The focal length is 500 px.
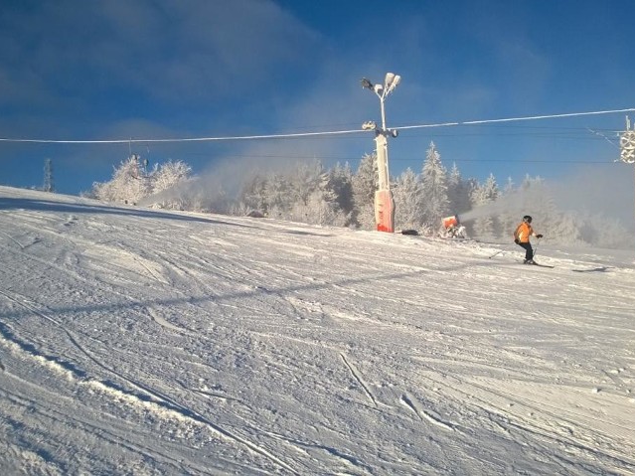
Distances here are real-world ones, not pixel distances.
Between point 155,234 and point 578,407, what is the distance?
10823mm

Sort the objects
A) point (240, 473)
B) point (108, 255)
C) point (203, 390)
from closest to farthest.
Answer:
point (240, 473)
point (203, 390)
point (108, 255)

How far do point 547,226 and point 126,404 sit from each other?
2529 inches

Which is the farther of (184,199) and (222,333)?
(184,199)

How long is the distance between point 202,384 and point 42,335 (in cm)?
206

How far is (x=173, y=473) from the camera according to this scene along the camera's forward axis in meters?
3.15

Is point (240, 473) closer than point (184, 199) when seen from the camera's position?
Yes

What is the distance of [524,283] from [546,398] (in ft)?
22.3

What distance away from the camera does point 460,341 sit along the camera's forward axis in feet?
21.7

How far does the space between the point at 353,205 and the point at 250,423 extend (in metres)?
56.3

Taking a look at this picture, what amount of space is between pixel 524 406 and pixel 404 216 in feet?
162

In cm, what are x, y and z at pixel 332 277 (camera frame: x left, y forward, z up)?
(-29, 1017, -81)

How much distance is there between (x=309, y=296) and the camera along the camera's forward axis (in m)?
8.36

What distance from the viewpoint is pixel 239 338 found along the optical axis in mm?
5886

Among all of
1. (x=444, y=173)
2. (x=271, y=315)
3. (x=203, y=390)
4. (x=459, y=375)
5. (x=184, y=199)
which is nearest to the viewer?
(x=203, y=390)

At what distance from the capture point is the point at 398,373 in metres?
5.30

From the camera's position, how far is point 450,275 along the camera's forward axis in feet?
38.1

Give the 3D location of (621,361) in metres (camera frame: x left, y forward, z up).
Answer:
(-3.69, 6.28, -1.50)

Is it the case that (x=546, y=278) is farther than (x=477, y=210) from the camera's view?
No

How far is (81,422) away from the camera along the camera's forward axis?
361cm

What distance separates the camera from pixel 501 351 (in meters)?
6.31

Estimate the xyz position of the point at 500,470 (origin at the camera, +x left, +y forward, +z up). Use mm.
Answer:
(-1289, 3610, -1645)

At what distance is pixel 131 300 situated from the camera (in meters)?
7.00
